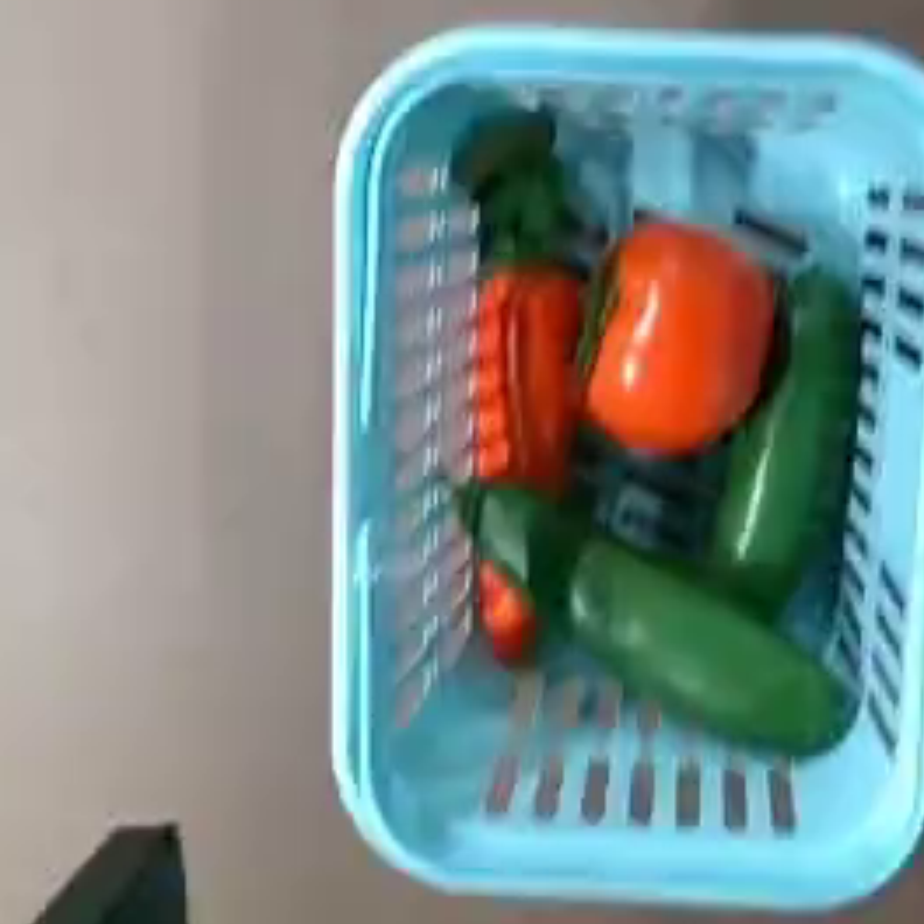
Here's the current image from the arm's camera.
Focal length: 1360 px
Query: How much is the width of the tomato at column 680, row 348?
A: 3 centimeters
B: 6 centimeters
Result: B
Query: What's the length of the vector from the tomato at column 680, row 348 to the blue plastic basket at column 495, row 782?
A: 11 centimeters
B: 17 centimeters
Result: B
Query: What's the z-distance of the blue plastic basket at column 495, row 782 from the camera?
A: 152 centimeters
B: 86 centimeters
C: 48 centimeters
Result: C
